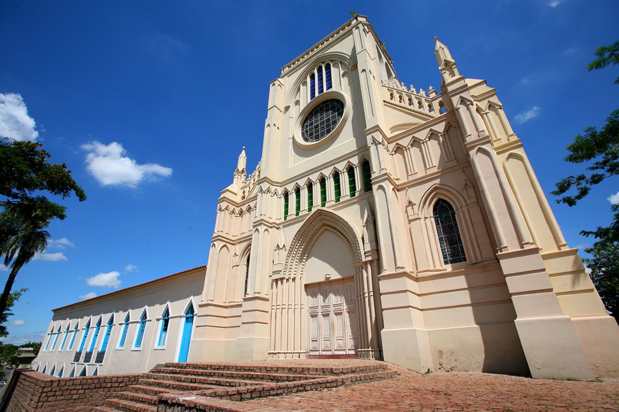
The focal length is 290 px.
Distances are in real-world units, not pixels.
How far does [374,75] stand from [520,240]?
11.1 meters

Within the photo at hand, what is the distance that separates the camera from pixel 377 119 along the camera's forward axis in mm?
13422

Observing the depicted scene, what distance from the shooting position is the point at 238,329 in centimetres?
1515

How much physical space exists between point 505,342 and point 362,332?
448cm

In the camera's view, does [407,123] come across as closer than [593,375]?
No

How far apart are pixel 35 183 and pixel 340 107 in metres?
15.6

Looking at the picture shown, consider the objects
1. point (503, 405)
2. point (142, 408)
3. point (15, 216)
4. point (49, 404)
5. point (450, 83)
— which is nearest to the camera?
point (503, 405)

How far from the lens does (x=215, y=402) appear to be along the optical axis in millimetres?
3650

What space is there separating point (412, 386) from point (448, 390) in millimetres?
869

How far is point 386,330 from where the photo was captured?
31.0 feet

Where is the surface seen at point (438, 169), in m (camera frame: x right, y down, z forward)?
(5.21, -1.46, 11.66)

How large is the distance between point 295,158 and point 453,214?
9.76 meters

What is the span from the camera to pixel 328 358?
457 inches

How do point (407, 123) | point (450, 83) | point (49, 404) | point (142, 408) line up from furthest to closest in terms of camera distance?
point (407, 123) > point (450, 83) > point (49, 404) > point (142, 408)

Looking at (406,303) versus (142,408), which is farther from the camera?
(406,303)

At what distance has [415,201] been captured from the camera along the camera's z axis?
1176 centimetres

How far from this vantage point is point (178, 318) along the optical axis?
18391 mm

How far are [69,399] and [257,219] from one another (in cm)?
982

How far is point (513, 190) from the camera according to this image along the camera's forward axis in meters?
9.82

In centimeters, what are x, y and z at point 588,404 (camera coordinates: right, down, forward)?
(379, 270, 394)

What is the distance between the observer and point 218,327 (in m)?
15.4

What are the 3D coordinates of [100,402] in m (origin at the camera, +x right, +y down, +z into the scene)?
(-5.95, 5.59, 8.24)
